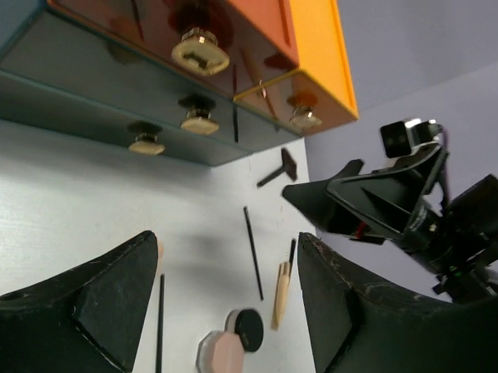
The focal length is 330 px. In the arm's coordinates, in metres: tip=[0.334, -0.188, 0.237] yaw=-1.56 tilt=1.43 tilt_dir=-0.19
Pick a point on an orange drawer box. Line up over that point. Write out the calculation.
Orange drawer box: at (311, 99)
Spot straight below the gripper: (10, 289)
Error right in the picture: about 0.136 m
Error up in the picture: about 0.187 m
Picture right, in the arm's axes = (cos(yaw), sin(yaw)) = (cos(-1.56), sin(-1.56)) = (0.011, -1.000)
Picture up, in the arm's axes = (-sin(yaw), cos(yaw)) = (1.000, 0.011)
Move = error right * picture right + error up * picture up = 0.136 * (0.011, -1.000) + 0.187 * (1.000, 0.011) = (0.188, -0.134) m
Goal = tip + move = (0.334, -0.188) + (0.188, -0.134) = (0.522, -0.322) m
Length of the move = sqrt(0.188^2 + (-0.134)^2) = 0.231 m
Lined up to begin with (within 0.02 m)? 0.231 >= 0.02, so no
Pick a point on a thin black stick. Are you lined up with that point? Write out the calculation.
Thin black stick: at (246, 212)
Spot straight below the gripper: (10, 289)
Error right in the picture: about 0.328 m
Error up in the picture: about 0.183 m
Picture right, in the arm's axes = (cos(yaw), sin(yaw)) = (cos(-1.56), sin(-1.56)) = (0.011, -1.000)
Picture up, in the arm's axes = (-sin(yaw), cos(yaw)) = (1.000, 0.011)
Move = error right * picture right + error up * picture up = 0.328 * (0.011, -1.000) + 0.183 * (1.000, 0.011) = (0.187, -0.326) m
Goal = tip + move = (0.334, -0.188) + (0.187, -0.326) = (0.521, -0.514) m
Length of the move = sqrt(0.187^2 + (-0.326)^2) = 0.376 m
Lined up (within 0.02 m)? 0.376 >= 0.02, so no
